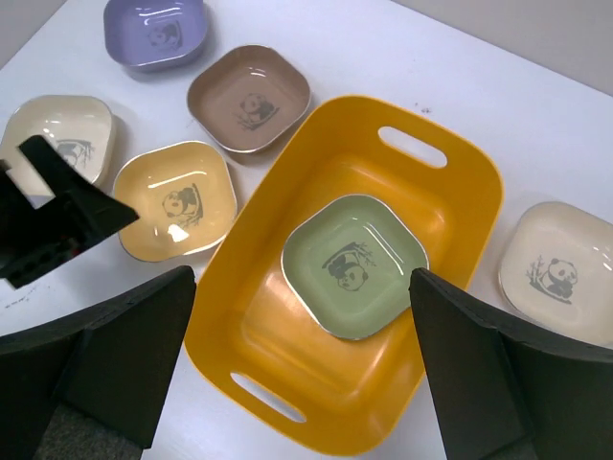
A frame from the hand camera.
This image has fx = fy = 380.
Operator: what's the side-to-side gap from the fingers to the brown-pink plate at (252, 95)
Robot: 8.4cm to the left
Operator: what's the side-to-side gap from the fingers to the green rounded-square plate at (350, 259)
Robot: 4.6cm to the right
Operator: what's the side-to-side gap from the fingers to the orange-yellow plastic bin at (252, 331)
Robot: 6.7cm to the left
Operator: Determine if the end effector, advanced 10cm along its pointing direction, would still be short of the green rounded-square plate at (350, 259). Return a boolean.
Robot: True
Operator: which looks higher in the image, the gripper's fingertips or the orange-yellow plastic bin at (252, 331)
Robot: The gripper's fingertips
